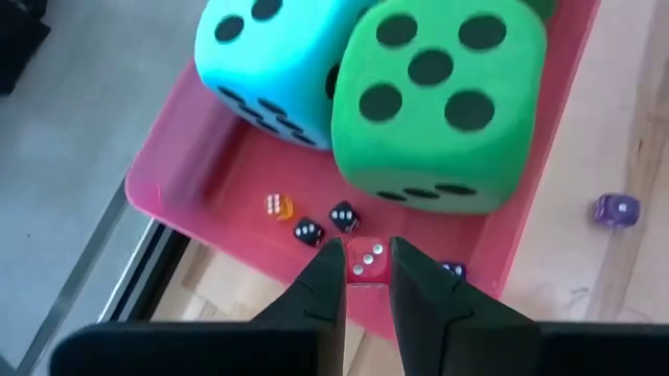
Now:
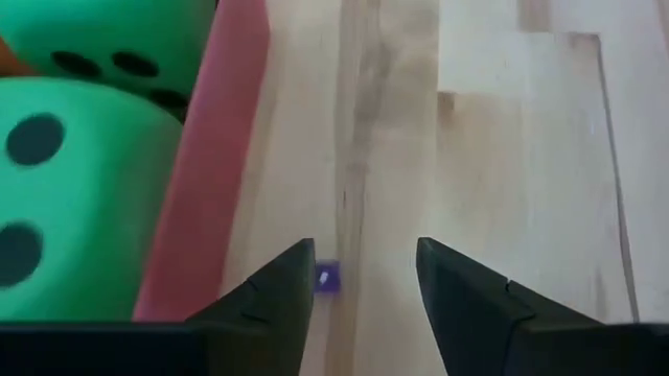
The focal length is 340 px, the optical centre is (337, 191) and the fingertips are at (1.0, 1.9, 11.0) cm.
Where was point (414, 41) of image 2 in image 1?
out of view
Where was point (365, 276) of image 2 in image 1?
[655, 219]
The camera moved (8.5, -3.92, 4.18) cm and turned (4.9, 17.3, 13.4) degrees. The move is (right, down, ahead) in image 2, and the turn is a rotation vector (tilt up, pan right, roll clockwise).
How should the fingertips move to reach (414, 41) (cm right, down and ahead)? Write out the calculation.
In image 1: out of view, so can't triangulate
Depth by eye ≈ 19.3 cm
Right of the camera = (x - centre x) * depth / focal length = (414 - 337) * 19.3 / 340 = 4.4 cm
Down from the camera = (y - centre y) * depth / focal length = (41 - 191) * 19.3 / 340 = -8.5 cm
From the fingertips = (right, down, depth) - fingertips = (4.4, -8.5, 19.3) - (1.0, 1.9, 11.0) = (3.4, -10.4, 8.3) cm
Between the fingers? no
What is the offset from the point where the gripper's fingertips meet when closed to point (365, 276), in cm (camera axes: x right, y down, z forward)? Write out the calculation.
In image 1: (655, 219)
Lens distortion: small
With the camera's turn undone = (655, 219) rotated by (-4.9, -17.3, -13.4) degrees = (504, 190)
Shift in x = 504 - 365 = 139 px
Pixels from centre = 504 - 337 = 167 px
Depth = (focal length * move right - pixels from centre * move ahead) / shift = (340 * 8.5 - 167 * 4.18) / 139 = (2890 - 698.06) / 139 = 2191.94 / 139 = 15.8 cm
Right of the camera = (x - centre x) * depth / focal length = (365 - 337) * 15.8 / 340 = 1.3 cm
Down from the camera = (y - centre y) * depth / focal length = (276 - 191) * 15.8 / 340 = 4.0 cm
From the fingertips = (right, down, depth) - fingertips = (1.3, 4.0, 15.8) - (1.0, 1.9, 11.0) = (0.3, 2.1, 4.8) cm
Between the fingers? no
